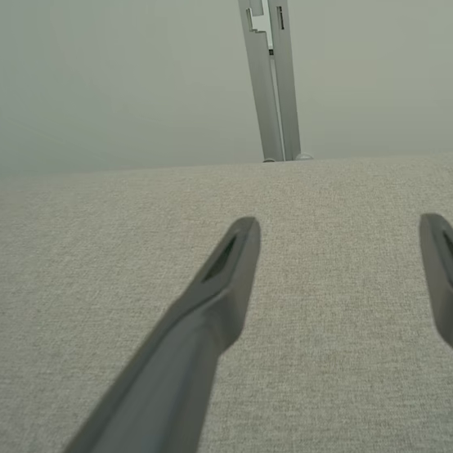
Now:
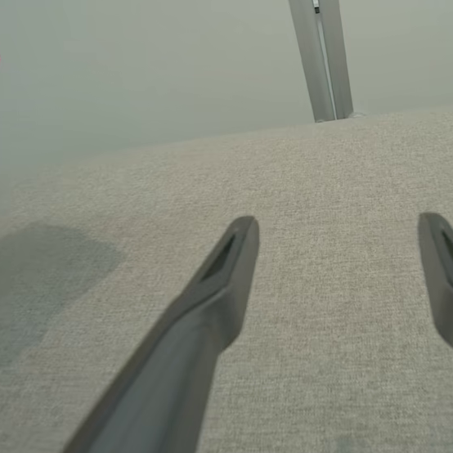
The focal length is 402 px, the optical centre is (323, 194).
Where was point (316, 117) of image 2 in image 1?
[267, 158]
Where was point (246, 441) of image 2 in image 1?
hidden
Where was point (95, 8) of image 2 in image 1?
[59, 37]
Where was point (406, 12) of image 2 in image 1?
[351, 71]
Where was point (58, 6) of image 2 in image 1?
[22, 31]
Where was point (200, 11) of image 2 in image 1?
[162, 50]
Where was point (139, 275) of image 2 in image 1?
[79, 289]
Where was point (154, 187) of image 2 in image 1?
[101, 212]
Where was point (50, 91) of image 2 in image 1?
[2, 110]
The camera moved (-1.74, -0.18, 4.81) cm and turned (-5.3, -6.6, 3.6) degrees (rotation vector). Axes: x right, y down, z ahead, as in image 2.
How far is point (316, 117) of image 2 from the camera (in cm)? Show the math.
Same point in image 1: (267, 158)
Lens distortion: small
Without the rotation = (267, 158) rotated by (5.3, 6.6, -3.6) degrees = (310, 123)
Parallax in x = 310 − 316 = -6 px, too small to triangulate
Estimated depth ≈ 73.5 cm
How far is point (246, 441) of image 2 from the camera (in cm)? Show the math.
Same point in image 1: hidden, so can't triangulate
Estimated depth ≈ 16.4 cm
